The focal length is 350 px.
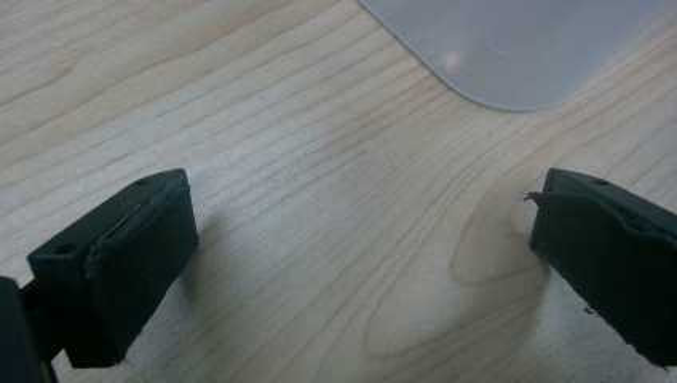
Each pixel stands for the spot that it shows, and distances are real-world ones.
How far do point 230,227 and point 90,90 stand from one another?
0.229 ft

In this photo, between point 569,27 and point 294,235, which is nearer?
point 294,235

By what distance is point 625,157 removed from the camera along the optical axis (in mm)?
108

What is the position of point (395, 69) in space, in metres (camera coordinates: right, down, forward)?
(0.019, -0.042, 0.119)

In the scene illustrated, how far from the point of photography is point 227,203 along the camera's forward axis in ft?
0.329

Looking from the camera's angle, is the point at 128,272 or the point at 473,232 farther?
the point at 473,232

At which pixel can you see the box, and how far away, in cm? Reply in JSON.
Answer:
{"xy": [518, 48], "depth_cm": 12.2}

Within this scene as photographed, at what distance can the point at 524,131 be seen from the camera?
0.111 m

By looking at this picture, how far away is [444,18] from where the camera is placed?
0.127m

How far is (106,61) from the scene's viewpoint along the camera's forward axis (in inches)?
4.66

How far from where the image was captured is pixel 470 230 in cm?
9.9

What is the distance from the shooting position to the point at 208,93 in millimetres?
114

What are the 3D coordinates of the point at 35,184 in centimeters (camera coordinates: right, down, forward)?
(-9.0, -0.2, 10.2)

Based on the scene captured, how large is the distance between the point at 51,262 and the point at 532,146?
0.122 metres

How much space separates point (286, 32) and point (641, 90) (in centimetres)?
12.4

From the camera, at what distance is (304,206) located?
100 mm

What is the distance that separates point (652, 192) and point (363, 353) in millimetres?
99

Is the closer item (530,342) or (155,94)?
(530,342)
